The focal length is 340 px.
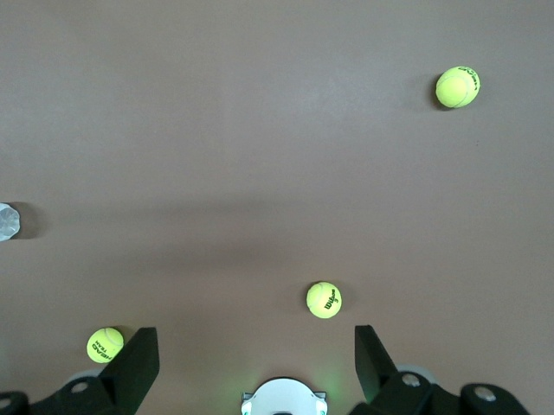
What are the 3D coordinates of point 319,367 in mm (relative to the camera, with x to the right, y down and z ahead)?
(89, 345, 725)

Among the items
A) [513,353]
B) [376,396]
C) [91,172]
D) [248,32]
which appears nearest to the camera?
[376,396]

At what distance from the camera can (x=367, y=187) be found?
0.644m

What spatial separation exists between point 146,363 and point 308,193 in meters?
0.528

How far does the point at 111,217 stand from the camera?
2.198ft

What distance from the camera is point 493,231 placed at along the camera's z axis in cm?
65.4

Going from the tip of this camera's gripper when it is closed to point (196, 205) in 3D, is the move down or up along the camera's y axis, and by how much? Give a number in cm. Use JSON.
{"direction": "up", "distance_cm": 6.7}

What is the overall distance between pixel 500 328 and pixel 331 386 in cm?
37.9

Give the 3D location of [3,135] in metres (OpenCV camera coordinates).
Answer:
(-0.532, -0.143, 0.642)

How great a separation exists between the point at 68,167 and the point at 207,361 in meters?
0.496

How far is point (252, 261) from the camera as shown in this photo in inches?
26.80

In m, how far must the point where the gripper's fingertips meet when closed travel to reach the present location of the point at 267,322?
0.572

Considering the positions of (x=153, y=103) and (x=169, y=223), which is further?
(x=169, y=223)

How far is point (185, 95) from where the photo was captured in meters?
0.618

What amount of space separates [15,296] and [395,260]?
2.637 ft

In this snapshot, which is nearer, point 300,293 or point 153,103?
point 153,103

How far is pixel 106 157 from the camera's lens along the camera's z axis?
646 millimetres

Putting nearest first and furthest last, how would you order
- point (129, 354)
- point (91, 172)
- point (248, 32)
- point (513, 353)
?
point (129, 354), point (248, 32), point (91, 172), point (513, 353)

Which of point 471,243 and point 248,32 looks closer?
point 248,32

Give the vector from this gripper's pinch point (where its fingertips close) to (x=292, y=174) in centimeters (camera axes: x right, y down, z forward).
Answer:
(3.6, -12.6, 47.9)

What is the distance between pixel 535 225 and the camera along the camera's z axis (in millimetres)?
649

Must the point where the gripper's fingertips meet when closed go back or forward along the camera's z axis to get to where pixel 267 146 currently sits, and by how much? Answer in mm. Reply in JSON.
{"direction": "forward", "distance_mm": 470}

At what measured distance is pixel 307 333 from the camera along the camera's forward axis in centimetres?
71.0

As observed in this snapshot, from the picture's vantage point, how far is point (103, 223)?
0.673m

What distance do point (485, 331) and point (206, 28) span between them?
32.09 inches

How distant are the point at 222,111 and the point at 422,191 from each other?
1.348 feet

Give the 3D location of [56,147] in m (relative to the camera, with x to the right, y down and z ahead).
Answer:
(-0.431, -0.120, 0.644)
